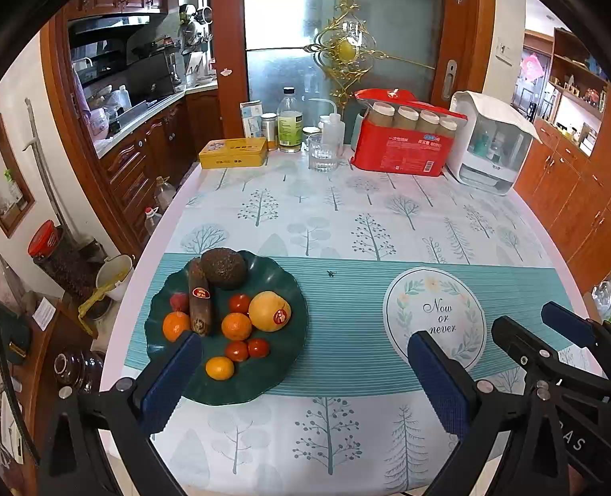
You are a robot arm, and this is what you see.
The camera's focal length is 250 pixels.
[request] The dark green plate @ column 280, row 364 from the yellow tin @ column 233, row 152, distance, in mm? Tell me briefly.
[reply] Around 549 mm, point to point.
[request] With the yellow grapefruit @ column 269, row 311 as zero, what's the depth of the bottle @ column 289, row 121, in mm? Tell me briefly.
[reply] The bottle @ column 289, row 121 sits 326 mm further back.
[request] what is distance between the bottle @ column 289, row 121 and the white appliance @ column 491, row 145
Answer in mm. Tell me briefly.
[reply] About 609 mm, straight-line.
[request] the white appliance @ column 491, row 145 vs the brown banana @ column 199, row 302, which is further away
Tell me briefly.
[reply] The white appliance is deeper.
[request] I'm trying to tell which is farther from the camera, the dark green plate @ column 280, row 364 or the dark avocado @ column 223, row 268. Tell me briefly.
[reply] The dark avocado is farther.
[request] Distance of the surface at column 261, row 348 from the lens, in mm? Tell me briefly.
[reply] That's 288 mm.
